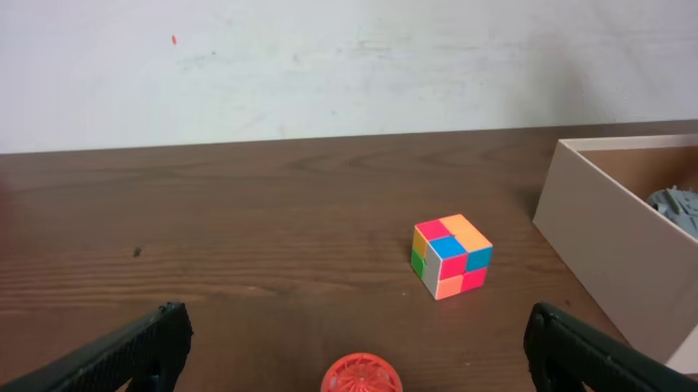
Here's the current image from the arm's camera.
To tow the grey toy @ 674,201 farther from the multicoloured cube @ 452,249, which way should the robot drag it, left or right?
Right.
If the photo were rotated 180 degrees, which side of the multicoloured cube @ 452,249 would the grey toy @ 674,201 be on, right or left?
Left.
